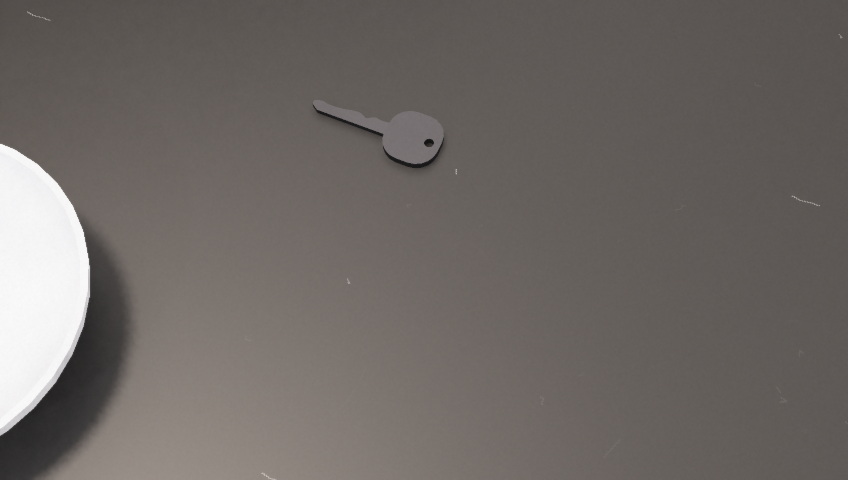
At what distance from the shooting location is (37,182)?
0.514 m

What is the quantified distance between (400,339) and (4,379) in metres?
0.149

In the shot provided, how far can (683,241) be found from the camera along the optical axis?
0.534m

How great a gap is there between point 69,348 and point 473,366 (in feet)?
0.485

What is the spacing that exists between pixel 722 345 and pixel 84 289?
23.8 centimetres

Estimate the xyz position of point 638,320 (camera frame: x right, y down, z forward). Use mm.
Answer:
(82, 31, 520)

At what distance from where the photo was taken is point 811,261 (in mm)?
530

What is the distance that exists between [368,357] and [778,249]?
6.54 inches

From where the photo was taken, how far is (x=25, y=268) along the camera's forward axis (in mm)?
527

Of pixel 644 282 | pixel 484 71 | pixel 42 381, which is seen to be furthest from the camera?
pixel 484 71

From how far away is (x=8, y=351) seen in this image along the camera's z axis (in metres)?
0.514

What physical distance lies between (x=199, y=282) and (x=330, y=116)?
0.292ft

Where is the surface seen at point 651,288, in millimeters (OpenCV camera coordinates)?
(88, 19, 526)

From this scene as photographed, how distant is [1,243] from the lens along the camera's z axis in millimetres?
532

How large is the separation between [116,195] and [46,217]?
0.035 m

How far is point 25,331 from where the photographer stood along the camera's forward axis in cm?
51.7

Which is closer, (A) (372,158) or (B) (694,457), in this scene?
(B) (694,457)

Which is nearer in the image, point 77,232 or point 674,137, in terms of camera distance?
point 77,232

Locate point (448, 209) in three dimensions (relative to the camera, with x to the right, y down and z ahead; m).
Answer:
(0.010, -0.012, 0.542)

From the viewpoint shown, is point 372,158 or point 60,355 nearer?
point 60,355

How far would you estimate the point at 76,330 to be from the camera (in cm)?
48.1

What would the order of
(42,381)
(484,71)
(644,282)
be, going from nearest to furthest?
(42,381) < (644,282) < (484,71)

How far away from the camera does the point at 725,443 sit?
0.497 m
